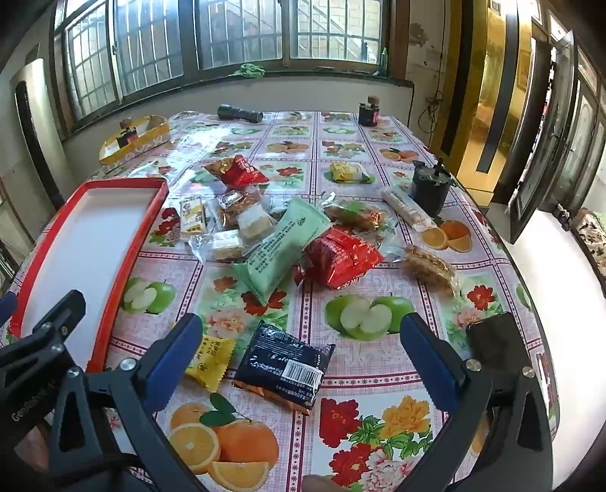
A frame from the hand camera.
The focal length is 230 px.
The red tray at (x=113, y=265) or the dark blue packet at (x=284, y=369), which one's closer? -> the dark blue packet
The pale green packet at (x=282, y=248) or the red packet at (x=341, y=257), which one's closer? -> the red packet
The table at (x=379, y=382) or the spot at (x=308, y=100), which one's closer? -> the table at (x=379, y=382)
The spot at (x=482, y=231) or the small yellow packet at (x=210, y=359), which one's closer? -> the small yellow packet at (x=210, y=359)
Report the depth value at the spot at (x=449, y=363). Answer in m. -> 0.062 meters
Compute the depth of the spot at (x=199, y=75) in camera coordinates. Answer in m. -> 1.036 meters
